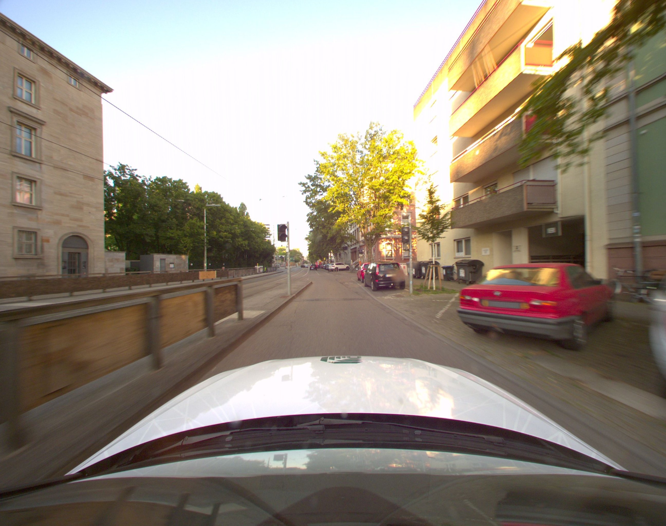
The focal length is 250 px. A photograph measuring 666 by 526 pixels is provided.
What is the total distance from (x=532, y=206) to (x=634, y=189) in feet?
8.77

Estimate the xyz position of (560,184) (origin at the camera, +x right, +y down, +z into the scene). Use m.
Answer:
(8.85, -3.02, 9.90)

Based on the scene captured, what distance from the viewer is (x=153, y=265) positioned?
32.6m

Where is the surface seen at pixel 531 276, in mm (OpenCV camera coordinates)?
(3263, 246, 4197)

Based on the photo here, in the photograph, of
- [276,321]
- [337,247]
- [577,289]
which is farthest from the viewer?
[337,247]

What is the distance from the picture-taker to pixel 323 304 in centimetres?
914

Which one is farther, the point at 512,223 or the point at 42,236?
the point at 42,236

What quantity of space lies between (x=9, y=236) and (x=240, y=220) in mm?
32146

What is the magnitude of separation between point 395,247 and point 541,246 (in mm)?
21431

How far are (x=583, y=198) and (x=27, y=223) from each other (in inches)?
1412

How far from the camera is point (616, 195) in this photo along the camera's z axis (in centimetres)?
817

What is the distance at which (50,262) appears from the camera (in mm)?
21595

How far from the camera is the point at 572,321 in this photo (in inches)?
154

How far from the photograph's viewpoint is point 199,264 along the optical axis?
1668 inches

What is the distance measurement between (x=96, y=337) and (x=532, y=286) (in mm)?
5815

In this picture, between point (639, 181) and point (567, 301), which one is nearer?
point (567, 301)

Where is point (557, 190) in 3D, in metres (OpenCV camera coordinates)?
(8.87, -2.83, 10.06)

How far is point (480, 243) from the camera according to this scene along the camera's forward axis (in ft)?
47.9

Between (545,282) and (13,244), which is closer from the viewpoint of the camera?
(545,282)

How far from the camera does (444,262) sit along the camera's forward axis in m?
18.6

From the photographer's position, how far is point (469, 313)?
14.8 feet

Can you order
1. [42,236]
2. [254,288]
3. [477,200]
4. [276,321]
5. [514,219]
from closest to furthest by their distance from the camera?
[276,321] < [514,219] < [477,200] < [254,288] < [42,236]

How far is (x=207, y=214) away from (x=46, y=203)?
21544 mm
